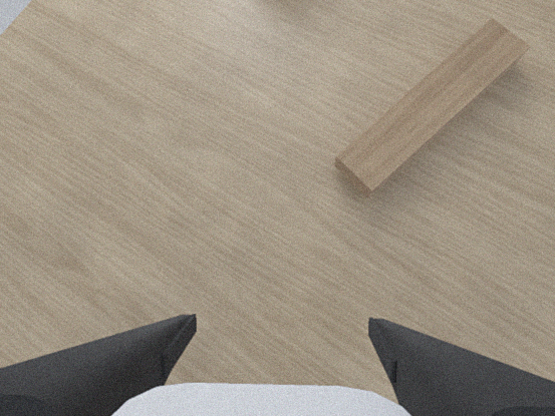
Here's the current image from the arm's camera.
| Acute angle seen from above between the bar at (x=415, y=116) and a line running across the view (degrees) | 41 degrees |
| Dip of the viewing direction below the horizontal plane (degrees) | 74 degrees |
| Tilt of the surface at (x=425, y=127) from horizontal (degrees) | 0 degrees |
